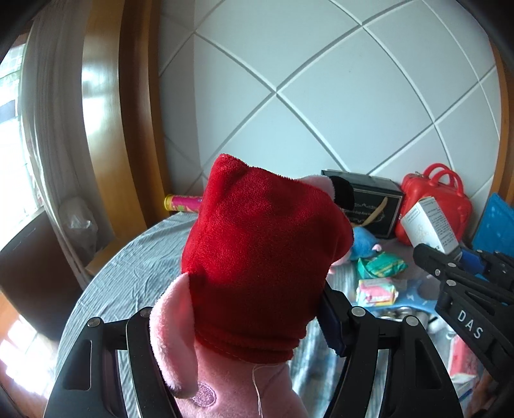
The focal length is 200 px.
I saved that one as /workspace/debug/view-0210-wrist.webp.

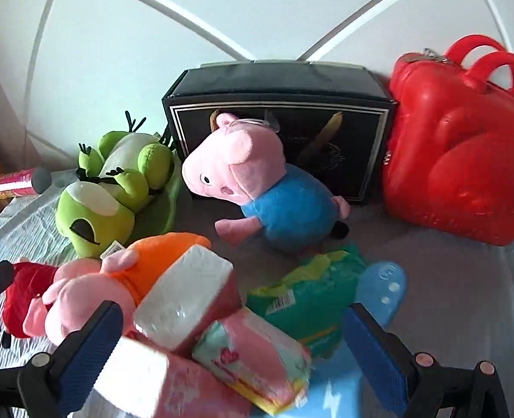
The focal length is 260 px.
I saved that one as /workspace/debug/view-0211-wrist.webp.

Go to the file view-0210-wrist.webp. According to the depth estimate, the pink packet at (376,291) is 13.2 in from the camera.
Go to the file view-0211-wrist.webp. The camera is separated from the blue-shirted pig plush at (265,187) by 10.9 in.
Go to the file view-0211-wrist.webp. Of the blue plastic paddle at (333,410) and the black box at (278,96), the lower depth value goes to the blue plastic paddle.
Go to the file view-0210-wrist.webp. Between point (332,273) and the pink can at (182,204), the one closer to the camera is point (332,273).
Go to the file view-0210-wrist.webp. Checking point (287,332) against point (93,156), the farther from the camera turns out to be point (93,156).
